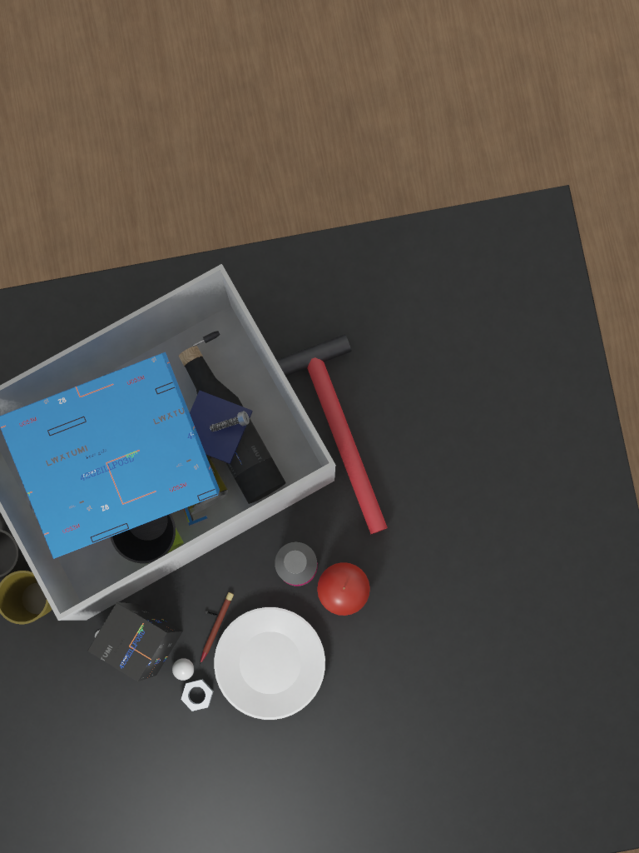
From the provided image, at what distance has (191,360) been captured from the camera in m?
2.067

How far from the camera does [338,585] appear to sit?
2.006m

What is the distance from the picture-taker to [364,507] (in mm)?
2063

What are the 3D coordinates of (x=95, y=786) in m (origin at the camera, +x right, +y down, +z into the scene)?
(-0.310, 0.498, 2.038)

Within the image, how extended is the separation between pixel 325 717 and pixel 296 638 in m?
0.117

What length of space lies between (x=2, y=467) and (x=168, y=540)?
0.876ft

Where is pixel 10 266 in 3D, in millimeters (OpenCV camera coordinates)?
(-638, -330, 3036)

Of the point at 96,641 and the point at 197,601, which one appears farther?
the point at 197,601

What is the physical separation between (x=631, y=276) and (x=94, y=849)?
5.393ft

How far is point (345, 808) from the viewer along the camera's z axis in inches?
80.02

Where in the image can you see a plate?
[269,663]

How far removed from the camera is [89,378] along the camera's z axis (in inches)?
82.01

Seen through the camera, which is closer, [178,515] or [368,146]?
[178,515]

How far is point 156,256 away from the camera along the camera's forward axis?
3038 millimetres

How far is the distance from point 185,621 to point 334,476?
294 millimetres

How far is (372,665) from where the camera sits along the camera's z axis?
81.01 inches

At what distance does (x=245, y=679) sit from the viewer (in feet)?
6.732

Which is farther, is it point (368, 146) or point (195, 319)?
point (368, 146)

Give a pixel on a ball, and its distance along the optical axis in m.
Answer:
(183, 669), 2.028 m
